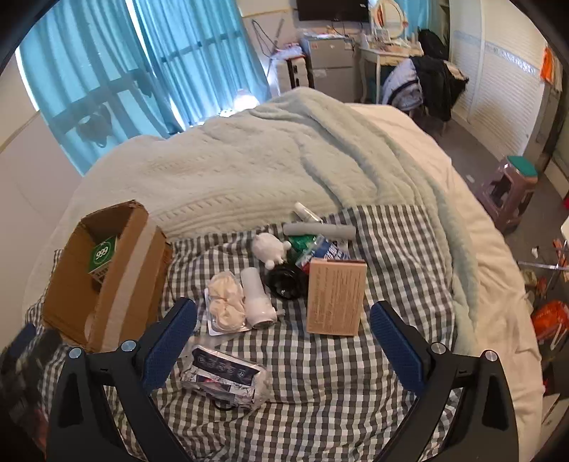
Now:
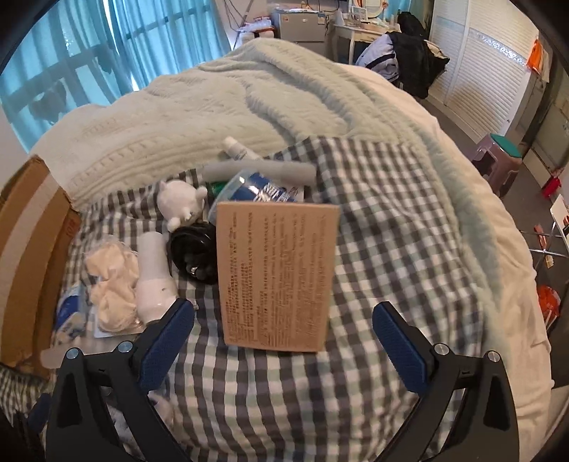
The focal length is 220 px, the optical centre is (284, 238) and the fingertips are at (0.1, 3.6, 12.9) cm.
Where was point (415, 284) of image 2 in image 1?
[410, 301]
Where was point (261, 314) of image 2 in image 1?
[328, 315]
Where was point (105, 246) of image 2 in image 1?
[221, 277]
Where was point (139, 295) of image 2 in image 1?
[248, 307]
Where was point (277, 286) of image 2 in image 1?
[337, 300]
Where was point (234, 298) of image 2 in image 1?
[315, 307]
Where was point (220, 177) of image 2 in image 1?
[295, 233]
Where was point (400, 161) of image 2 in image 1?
[412, 218]
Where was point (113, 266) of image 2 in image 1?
[230, 290]
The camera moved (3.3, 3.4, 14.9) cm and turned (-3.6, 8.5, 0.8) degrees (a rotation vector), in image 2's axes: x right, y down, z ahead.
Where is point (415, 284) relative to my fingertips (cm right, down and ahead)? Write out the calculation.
Same point in image 1: (410, 301)
Lens distortion: too large to triangulate
Estimated depth: about 16.8 cm
Right of the camera: about 11.8 cm
Down from the camera: about 4.1 cm
From the fingertips = (right, down, depth) - fingertips = (11.8, 4.1, 16.8) - (0.1, 3.6, 12.9) = (11.7, 0.5, 3.9) cm
Would the fingertips close on that exact spot? no
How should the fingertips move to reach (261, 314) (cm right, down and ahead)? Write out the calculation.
Same point in image 1: (328, 315)
Lens distortion: too large to triangulate
Estimated depth: about 13.8 cm
Right of the camera: about -1.5 cm
Down from the camera: about 5.0 cm
From the fingertips = (right, down, depth) - fingertips = (-1.5, 5.0, 13.8) - (0.1, 3.6, 12.9) = (-1.6, 1.4, 0.9) cm
Would the fingertips close on that exact spot? maybe
